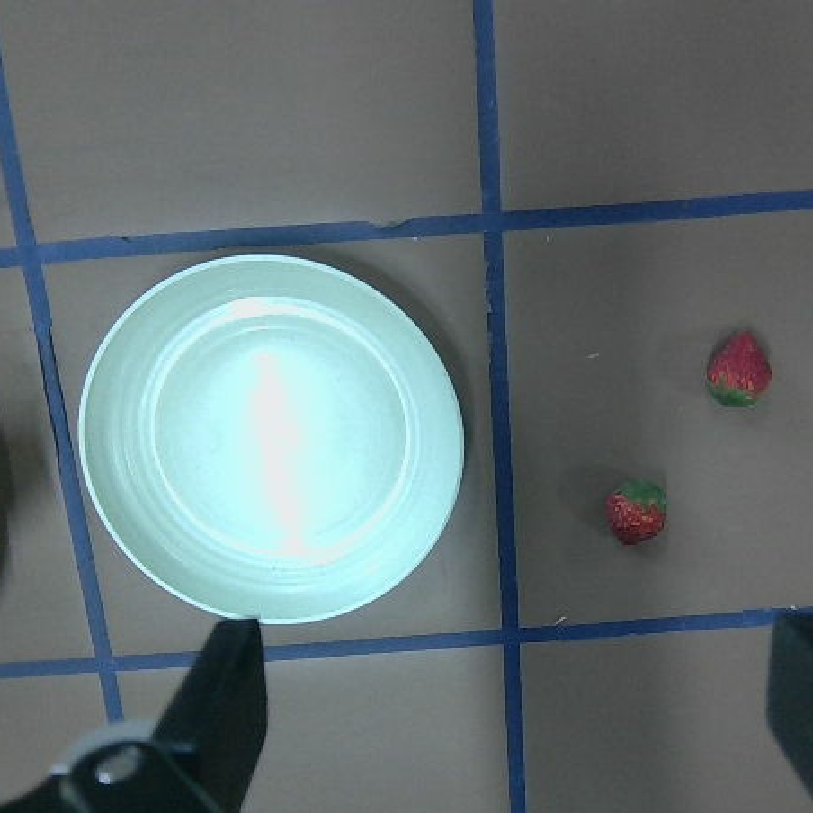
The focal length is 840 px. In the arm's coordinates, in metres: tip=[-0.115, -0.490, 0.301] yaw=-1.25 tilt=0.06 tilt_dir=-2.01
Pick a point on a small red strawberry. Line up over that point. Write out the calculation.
Small red strawberry: at (634, 504)
Where the gripper would land: (466, 366)
Gap right in the picture ≈ 0.088 m
Gap up in the picture ≈ -0.074 m
Picture right, in the arm's axes = (cos(yaw), sin(yaw)) = (cos(-1.25), sin(-1.25)) = (0.315, -0.949)
Picture up, in the arm's axes = (-sin(yaw), cos(yaw)) = (0.949, 0.315)
Move = gap right × picture right + gap up × picture up = 0.088 × (0.315, -0.949) + (-0.074) × (0.949, 0.315) = (-0.043, -0.107) m
Target = tip + move = (-0.115, -0.490) + (-0.043, -0.107) = (-0.158, -0.597) m
Length of the move = √((-0.043)² + (-0.107)²) = 0.115 m
Lined up already (within 0.02 m)? 0.115 ≥ 0.02, so no
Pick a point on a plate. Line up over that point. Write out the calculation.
Plate: at (270, 432)
Where the gripper would land: (466, 366)
Gap right in the picture ≈ -0.106 m
Gap up in the picture ≈ -0.032 m
Picture right, in the arm's axes = (cos(yaw), sin(yaw)) = (cos(-1.25), sin(-1.25)) = (0.315, -0.949)
Picture up, in the arm's axes = (-sin(yaw), cos(yaw)) = (0.949, 0.315)
Move = gap right × picture right + gap up × picture up = -0.106 × (0.315, -0.949) + (-0.032) × (0.949, 0.315) = (-0.064, 0.091) m
Target = tip + move = (-0.115, -0.490) + (-0.064, 0.091) = (-0.179, -0.399) m
Length of the move = √((-0.064)² + 0.091²) = 0.111 m
Lined up already (within 0.02 m)? 0.111 ≥ 0.02, so no
